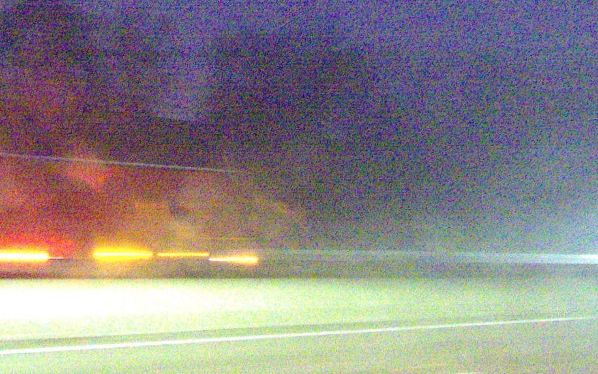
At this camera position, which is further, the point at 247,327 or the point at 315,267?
the point at 315,267

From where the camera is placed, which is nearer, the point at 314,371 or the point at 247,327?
the point at 314,371

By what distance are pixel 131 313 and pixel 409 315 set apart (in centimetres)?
660

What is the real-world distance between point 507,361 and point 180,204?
17.9 m

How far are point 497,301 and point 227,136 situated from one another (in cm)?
4731

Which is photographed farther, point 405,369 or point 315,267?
point 315,267

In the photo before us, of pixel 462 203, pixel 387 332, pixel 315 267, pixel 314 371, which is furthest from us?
pixel 462 203

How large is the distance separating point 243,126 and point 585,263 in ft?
145

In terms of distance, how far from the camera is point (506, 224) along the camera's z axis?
202ft

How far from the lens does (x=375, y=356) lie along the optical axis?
8829 mm

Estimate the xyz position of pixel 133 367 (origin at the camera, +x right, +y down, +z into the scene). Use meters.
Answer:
(-2.00, 2.08, 7.46)

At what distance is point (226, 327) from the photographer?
36.5ft

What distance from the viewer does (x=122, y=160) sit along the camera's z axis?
23678 millimetres

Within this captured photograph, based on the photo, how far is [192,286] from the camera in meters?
11.9

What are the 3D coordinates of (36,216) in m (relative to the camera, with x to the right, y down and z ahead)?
(-9.15, 0.97, 21.72)

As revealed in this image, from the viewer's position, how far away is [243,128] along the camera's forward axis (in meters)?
62.8

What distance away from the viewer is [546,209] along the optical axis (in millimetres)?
68243

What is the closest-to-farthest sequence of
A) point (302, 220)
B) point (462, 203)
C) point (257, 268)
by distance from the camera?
point (257, 268)
point (302, 220)
point (462, 203)

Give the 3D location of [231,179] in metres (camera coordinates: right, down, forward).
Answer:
(-2.78, -0.29, 26.44)

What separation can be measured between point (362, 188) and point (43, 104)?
89.7 feet

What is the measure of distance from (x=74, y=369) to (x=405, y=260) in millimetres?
10929

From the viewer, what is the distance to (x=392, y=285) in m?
14.8

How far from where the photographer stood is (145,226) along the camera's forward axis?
24065 millimetres
